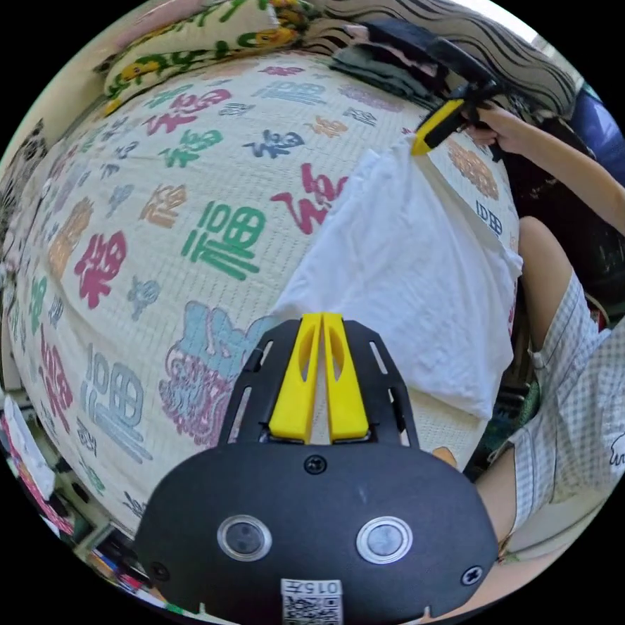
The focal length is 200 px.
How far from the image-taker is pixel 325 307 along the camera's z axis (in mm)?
283

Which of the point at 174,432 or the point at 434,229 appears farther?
the point at 434,229

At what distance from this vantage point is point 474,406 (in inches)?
11.20

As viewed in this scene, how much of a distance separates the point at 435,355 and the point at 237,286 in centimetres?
34.1

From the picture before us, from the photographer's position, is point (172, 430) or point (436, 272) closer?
point (172, 430)

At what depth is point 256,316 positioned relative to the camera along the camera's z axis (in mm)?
277

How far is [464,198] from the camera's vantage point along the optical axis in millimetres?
350

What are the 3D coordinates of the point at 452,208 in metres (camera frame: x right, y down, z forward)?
(0.310, -0.232, 0.336)

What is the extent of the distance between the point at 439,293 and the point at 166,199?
538 millimetres

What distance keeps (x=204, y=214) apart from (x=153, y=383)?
290 millimetres

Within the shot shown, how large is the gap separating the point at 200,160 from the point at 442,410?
0.675 m

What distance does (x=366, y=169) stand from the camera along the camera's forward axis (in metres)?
0.321

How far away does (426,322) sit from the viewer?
298 millimetres

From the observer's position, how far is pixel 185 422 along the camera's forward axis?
0.246 m

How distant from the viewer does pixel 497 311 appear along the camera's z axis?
1.037 feet

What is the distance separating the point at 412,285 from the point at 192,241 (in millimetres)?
372

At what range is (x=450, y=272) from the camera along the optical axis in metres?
0.313

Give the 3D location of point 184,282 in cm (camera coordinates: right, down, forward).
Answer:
(-20.2, -4.6, 27.1)

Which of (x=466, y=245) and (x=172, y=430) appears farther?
(x=466, y=245)

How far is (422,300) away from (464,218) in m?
0.254

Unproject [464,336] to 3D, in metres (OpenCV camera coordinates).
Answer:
(0.286, 0.047, 0.305)
